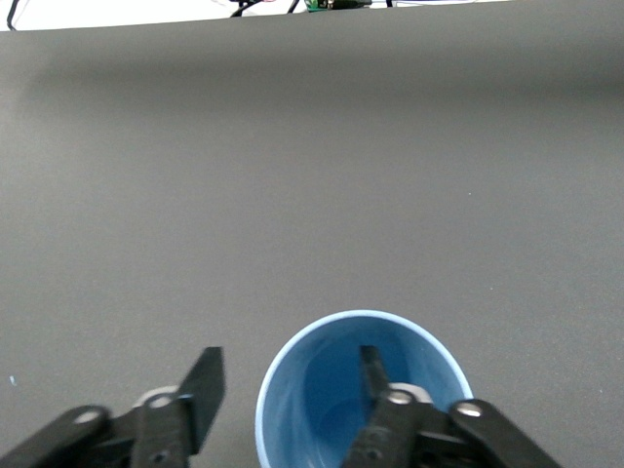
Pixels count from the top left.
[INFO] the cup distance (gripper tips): 6.1 centimetres
